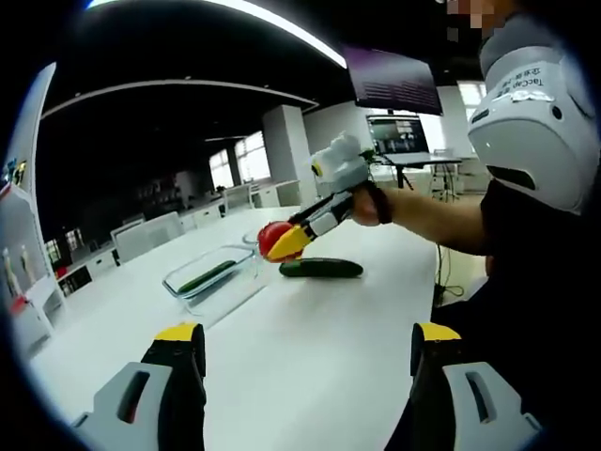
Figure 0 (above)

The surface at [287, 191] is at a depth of 4.280 meters.
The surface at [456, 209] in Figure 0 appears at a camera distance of 0.283 meters.
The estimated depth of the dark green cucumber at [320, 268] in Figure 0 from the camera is 0.346 meters.
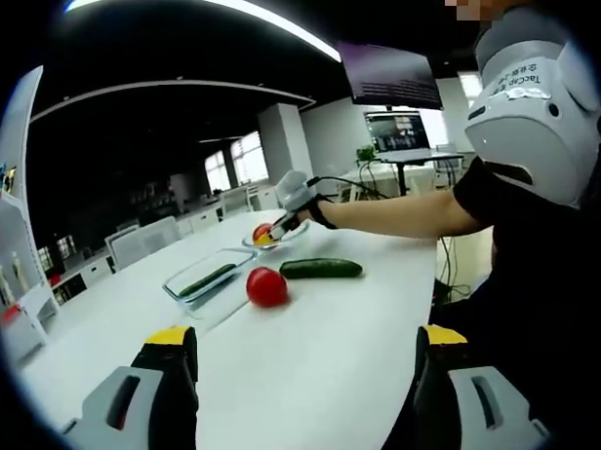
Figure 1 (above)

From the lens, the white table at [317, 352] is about 0.206 meters away.
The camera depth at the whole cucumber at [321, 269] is 0.360 meters.
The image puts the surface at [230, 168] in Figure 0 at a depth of 4.446 meters.
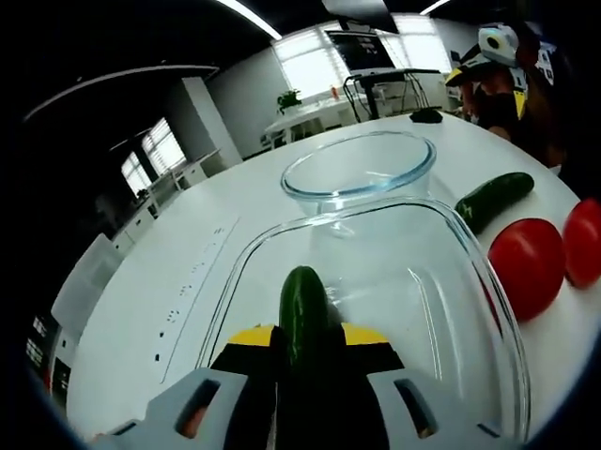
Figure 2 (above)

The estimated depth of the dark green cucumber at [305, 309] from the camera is 0.101 meters.
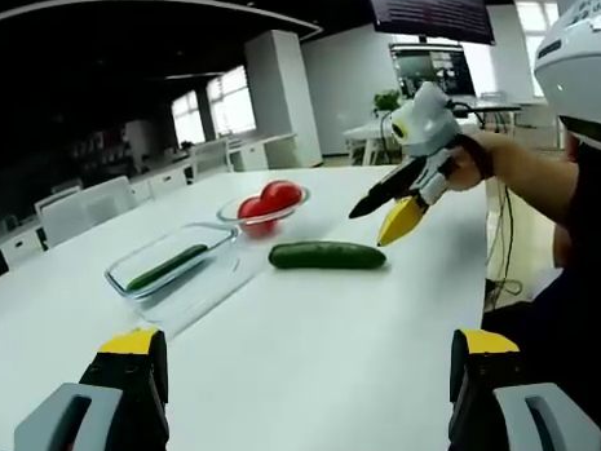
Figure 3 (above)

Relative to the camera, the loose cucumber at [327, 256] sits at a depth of 0.346 meters.
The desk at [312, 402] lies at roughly 0.178 meters from the camera.
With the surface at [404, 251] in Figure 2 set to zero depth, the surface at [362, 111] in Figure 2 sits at 2.059 meters.
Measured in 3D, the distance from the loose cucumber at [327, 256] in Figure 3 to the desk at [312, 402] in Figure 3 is 0.196 meters.
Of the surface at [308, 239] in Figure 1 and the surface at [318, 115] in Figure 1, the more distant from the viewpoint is the surface at [318, 115] in Figure 1.
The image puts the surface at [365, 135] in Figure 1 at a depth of 4.095 meters.
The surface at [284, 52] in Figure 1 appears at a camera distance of 2.378 meters.
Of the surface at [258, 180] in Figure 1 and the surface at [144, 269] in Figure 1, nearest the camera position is the surface at [144, 269] in Figure 1.
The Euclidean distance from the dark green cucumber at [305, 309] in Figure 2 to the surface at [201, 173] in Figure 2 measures 3.040 meters.
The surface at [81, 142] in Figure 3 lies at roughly 2.637 meters from the camera.
